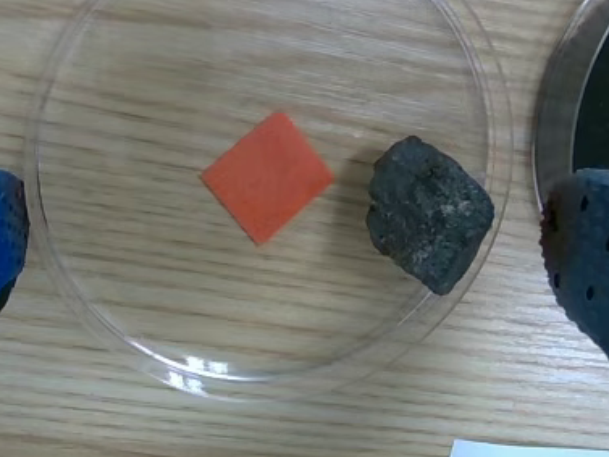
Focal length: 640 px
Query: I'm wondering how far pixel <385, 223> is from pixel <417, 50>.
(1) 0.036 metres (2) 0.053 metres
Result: (1)
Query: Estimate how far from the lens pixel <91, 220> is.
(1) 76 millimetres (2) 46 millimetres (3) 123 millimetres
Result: (3)
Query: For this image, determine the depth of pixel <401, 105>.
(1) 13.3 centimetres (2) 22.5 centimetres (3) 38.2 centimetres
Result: (1)
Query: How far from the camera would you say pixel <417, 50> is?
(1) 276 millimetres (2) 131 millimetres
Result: (2)
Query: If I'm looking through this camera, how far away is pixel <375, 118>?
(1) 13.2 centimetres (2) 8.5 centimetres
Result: (1)
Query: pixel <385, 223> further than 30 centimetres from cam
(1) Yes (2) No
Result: (2)
